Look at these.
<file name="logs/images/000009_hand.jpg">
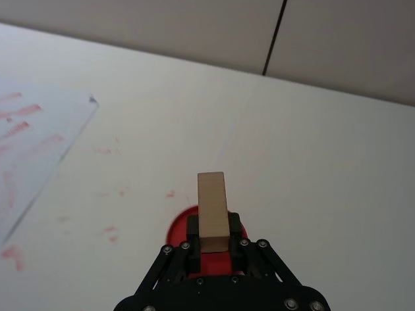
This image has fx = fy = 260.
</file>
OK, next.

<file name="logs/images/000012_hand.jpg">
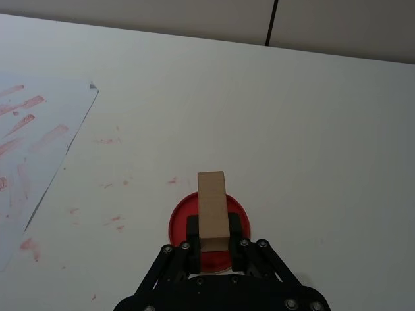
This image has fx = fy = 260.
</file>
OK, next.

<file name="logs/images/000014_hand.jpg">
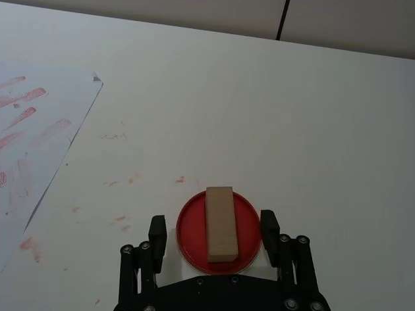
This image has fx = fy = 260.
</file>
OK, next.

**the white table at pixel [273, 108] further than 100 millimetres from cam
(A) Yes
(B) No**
(A) Yes

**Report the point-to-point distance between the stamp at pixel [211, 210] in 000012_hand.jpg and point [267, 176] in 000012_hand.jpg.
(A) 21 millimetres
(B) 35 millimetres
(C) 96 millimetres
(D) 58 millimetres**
(C) 96 millimetres

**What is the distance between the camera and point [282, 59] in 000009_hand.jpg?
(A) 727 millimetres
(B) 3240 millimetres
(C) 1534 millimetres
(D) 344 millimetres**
(D) 344 millimetres

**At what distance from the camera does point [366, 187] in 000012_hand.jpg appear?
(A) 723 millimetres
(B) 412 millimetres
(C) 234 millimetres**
(C) 234 millimetres

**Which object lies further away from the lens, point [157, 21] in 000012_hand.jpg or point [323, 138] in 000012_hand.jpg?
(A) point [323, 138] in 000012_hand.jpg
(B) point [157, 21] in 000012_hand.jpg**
(B) point [157, 21] in 000012_hand.jpg

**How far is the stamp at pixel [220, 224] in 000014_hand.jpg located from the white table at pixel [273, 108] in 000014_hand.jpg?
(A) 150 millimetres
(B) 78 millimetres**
(A) 150 millimetres

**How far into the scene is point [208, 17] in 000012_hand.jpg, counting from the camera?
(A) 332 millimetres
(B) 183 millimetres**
(A) 332 millimetres

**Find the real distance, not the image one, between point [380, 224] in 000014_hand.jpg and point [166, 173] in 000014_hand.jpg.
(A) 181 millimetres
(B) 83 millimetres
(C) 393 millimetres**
(A) 181 millimetres

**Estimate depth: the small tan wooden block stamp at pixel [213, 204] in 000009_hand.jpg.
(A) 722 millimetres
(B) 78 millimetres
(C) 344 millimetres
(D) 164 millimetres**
(D) 164 millimetres

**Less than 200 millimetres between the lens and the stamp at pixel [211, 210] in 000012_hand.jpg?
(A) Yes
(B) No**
(A) Yes

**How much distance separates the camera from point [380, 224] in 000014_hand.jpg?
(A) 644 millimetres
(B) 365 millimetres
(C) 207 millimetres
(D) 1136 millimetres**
(C) 207 millimetres

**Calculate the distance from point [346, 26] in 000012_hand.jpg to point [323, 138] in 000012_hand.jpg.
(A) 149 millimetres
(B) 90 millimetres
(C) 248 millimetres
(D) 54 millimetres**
(A) 149 millimetres

